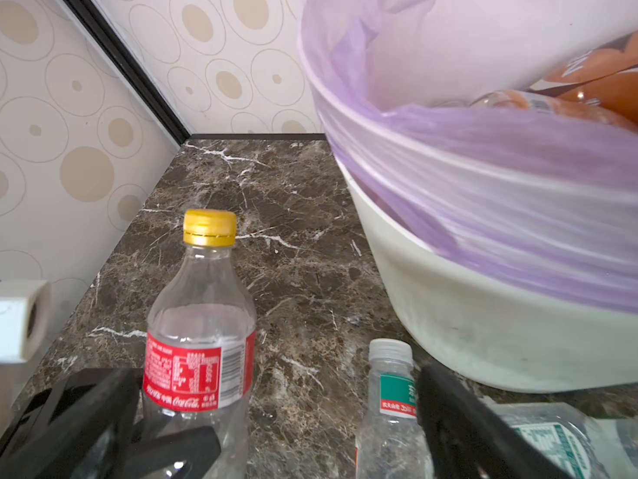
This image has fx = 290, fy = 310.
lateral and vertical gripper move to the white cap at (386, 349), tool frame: 10.6 centimetres to the right; 14.5 centimetres down
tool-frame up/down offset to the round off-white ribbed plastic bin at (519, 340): 2.2 centimetres down
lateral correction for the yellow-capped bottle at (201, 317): left
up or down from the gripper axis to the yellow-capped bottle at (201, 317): down
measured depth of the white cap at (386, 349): 27.8 centimetres
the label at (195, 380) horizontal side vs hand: left
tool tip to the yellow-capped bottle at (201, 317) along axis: 4.9 centimetres
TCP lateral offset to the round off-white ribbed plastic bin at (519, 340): 11.4 centimetres to the right
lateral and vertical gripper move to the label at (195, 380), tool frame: 3.9 centimetres to the left; 4.5 centimetres down
